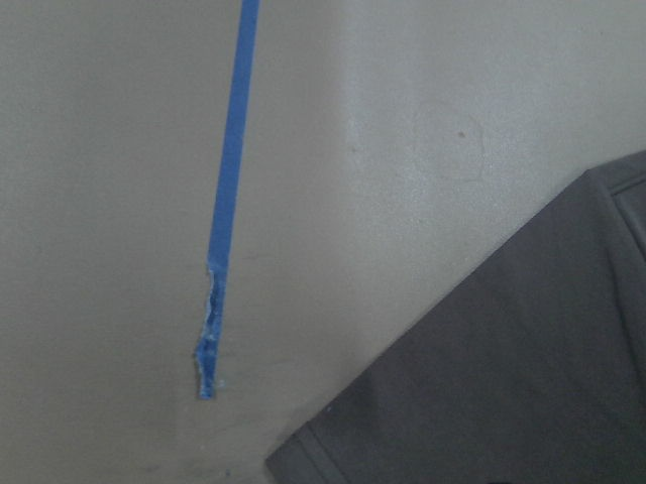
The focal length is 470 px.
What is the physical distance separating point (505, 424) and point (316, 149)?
0.158 m

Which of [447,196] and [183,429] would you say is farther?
[447,196]

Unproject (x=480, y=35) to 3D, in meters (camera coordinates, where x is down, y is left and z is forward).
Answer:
(-0.125, -0.094, 0.280)

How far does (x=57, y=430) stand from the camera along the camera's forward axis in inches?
7.53

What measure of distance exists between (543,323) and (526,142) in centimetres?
10.0

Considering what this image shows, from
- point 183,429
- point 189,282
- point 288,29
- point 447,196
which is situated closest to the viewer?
point 183,429

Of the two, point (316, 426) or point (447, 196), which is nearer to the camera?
point (316, 426)

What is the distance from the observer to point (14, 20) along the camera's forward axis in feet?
0.835

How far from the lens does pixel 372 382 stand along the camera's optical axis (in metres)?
0.208

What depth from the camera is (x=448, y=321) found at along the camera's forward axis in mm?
221

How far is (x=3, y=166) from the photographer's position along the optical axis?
227 mm

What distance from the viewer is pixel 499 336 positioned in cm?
22.1

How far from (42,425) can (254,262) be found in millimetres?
110

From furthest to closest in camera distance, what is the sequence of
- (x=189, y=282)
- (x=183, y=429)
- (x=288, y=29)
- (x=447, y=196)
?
(x=288, y=29)
(x=447, y=196)
(x=189, y=282)
(x=183, y=429)

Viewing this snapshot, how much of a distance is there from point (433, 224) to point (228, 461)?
0.144 meters

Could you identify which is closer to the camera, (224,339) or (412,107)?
(224,339)

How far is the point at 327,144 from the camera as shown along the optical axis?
0.246 m

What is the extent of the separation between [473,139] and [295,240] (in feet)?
0.373

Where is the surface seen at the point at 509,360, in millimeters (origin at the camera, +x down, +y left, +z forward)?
(54, -86, 217)

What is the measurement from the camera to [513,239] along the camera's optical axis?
238 millimetres

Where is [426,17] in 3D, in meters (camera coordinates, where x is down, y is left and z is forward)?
(-0.136, -0.062, 0.280)

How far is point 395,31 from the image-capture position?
0.275 meters

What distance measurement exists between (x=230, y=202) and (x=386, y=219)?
7.8 cm
